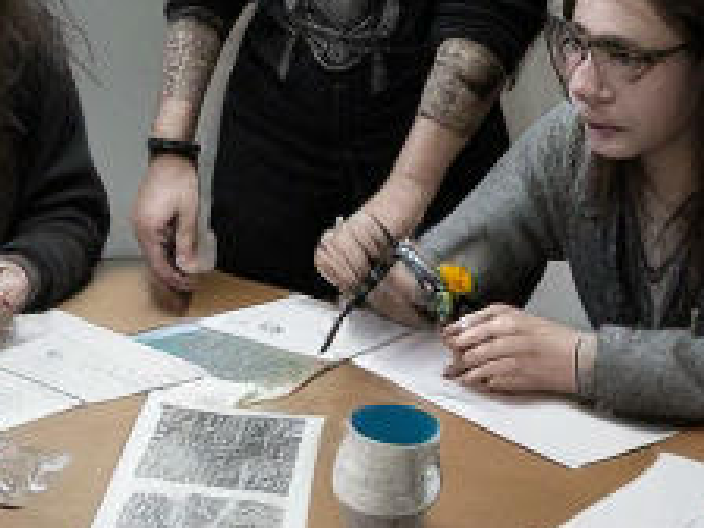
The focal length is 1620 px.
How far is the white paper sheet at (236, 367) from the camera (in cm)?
180.8
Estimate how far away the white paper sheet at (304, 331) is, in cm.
193.0
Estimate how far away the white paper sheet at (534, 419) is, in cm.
164.2
